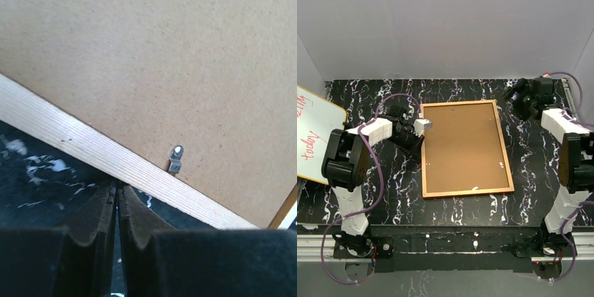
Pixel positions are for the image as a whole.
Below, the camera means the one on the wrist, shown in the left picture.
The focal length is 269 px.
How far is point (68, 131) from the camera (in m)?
0.123
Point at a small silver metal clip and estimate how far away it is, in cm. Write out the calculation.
Location: (176, 159)
Edge pixels: (172, 175), (178, 145)
Span in pixels = √((178 - 172)² + (175 - 145)²) = 31 px
Real span ≈ 1.9 cm
Distance = focal length × real span / span in pixels = 269 × 1.9 / 31 = 16.5 cm
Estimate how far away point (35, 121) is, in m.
0.116
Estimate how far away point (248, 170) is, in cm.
19.2
